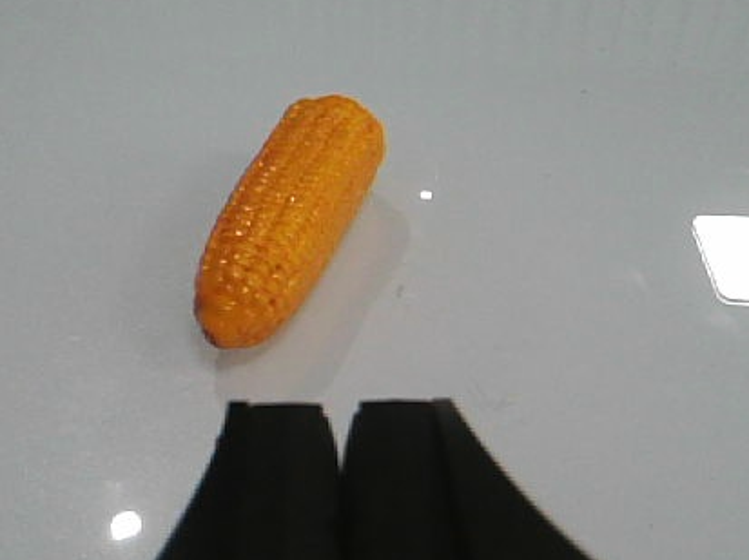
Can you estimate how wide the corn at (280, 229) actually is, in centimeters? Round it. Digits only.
4
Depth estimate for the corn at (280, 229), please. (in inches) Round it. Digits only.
13
